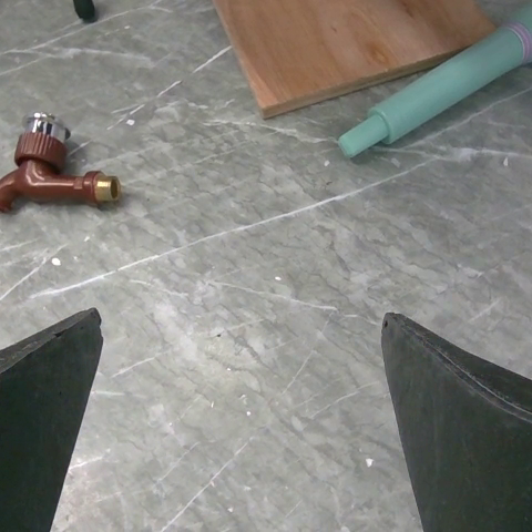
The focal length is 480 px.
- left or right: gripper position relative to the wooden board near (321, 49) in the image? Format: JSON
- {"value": "left"}
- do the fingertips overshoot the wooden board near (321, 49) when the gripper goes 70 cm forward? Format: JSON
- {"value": true}
